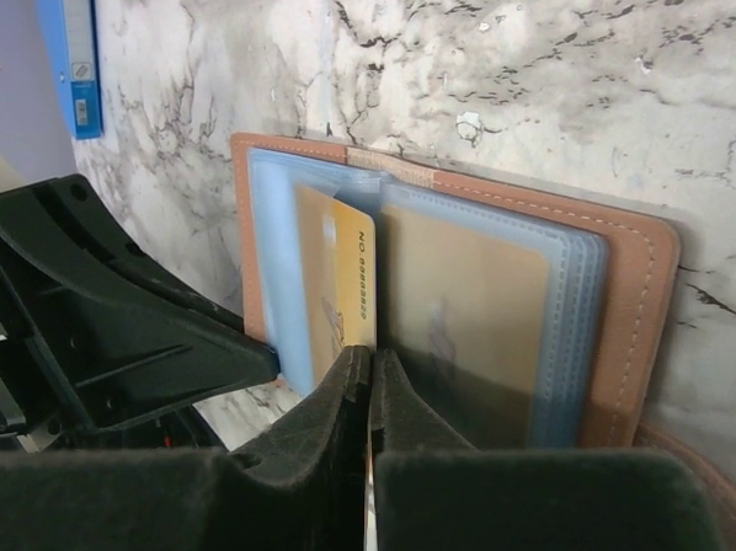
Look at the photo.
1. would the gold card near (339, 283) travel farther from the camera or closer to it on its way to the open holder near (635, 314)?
closer
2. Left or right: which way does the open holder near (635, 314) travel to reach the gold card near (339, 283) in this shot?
left
